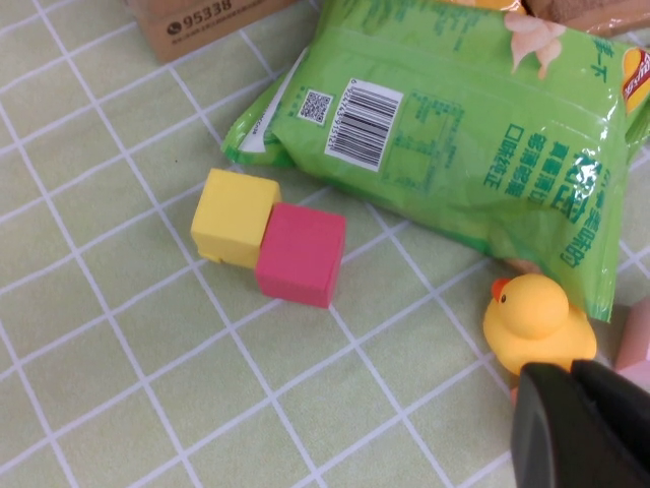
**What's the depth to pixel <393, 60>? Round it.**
The depth is 30 cm.

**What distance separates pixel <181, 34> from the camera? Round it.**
It's 37 cm away.

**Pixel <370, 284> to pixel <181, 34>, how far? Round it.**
It comes to 19 cm.

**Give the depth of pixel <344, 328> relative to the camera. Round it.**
It's roughly 32 cm from the lens.

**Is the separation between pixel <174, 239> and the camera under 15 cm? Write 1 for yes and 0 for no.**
0

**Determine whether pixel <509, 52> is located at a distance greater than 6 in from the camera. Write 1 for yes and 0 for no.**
1

